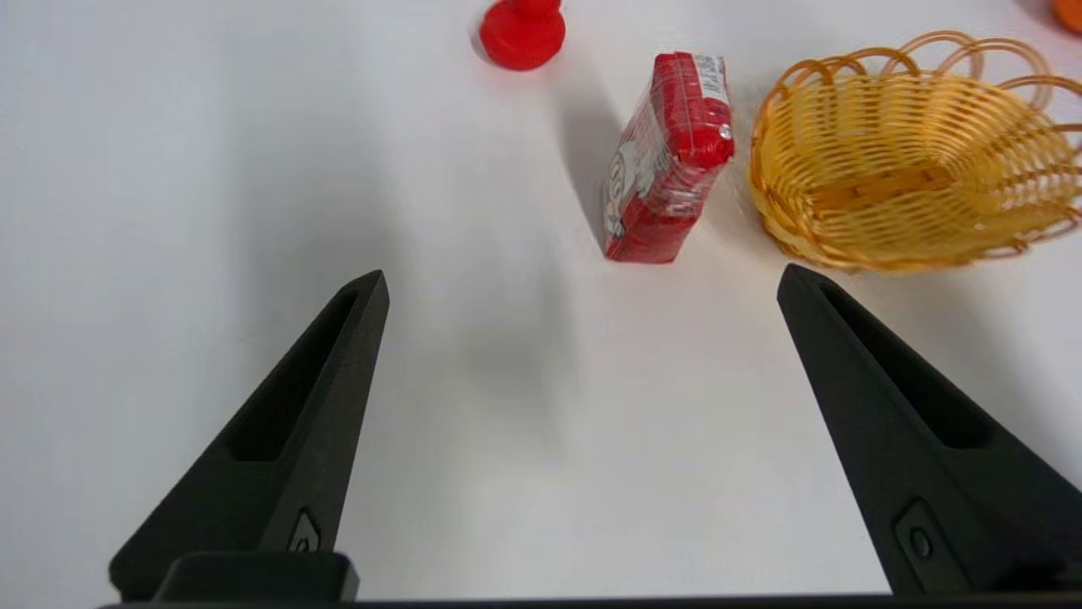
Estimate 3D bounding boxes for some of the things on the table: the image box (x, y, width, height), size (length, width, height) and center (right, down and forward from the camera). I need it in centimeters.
- red plastic object: [605, 52, 130, 211], [4.9, 3.3, 9.0], [4.7, -5.4, 23.5] cm

